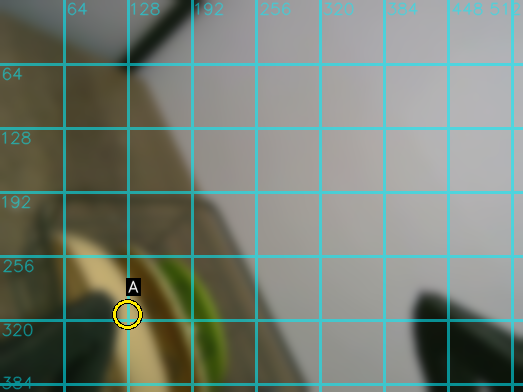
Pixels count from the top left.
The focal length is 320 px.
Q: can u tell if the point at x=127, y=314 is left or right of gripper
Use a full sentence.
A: In the photo, the point at x=127, y=314 is found to the left of the gripper.
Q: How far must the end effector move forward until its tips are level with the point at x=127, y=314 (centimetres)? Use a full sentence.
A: Projected onto the approach axis, the distance from the fingertips to the point at x=127, y=314 comes to 6.2 centimetres.
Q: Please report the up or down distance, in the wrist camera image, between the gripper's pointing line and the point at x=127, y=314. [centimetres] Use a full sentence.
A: Looking through the wrist camera, the vertical separation between the gripper's forward line and the point at x=127, y=314 is 6.6 centimetres down.
